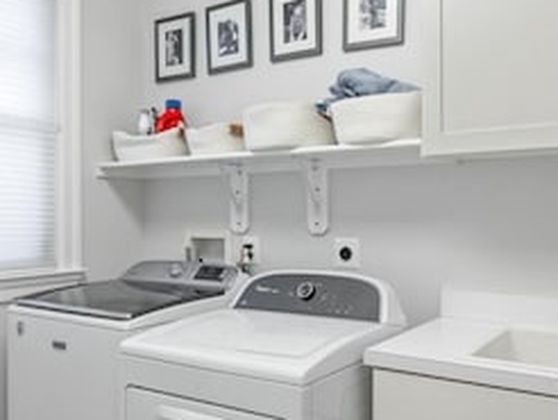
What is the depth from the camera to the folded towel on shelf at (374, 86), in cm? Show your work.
Edges: (320, 111), (417, 86)
Physical size across the view ≈ 33.3 cm
Apparent size = √((417 − 320)² + (111 − 86)²) = 100 px
Focal length ≈ 590 px
Distance from the camera = focal length × physical size ÷ apparent size = 590 × 33.3 ÷ 100 = 196.5 cm
